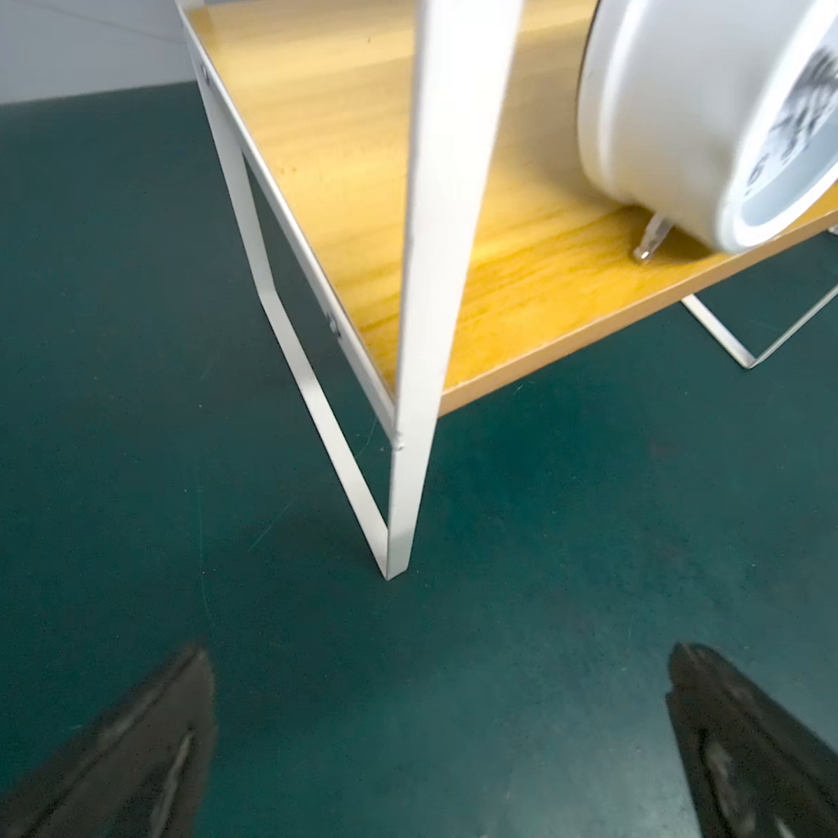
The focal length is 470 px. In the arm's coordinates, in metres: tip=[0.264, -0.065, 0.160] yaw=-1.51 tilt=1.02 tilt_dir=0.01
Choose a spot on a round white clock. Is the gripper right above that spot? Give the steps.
Round white clock: pixel (736, 97)
Where the gripper would land: (421, 697)
Offset right in the picture ≈ 0.051 m
Offset up in the picture ≈ 0.089 m
Picture right, in the arm's axes = (cos(yaw), sin(yaw)) = (cos(-1.51), sin(-1.51)) = (0.061, -0.998)
Picture up, in the arm's axes = (-sin(yaw), cos(yaw)) = (0.998, 0.061)
Move = offset right · picture right + offset up · picture up = 0.051 · (0.061, -0.998) + 0.089 · (0.998, 0.061) = (0.092, -0.045) m
New position = tip + move = (0.264, -0.065) + (0.092, -0.045) = (0.356, -0.110) m
Distance to move = √(0.092² + (-0.045)²) = 0.102 m
Lined up (within 0.02 m)? 0.102 ≥ 0.02, so no
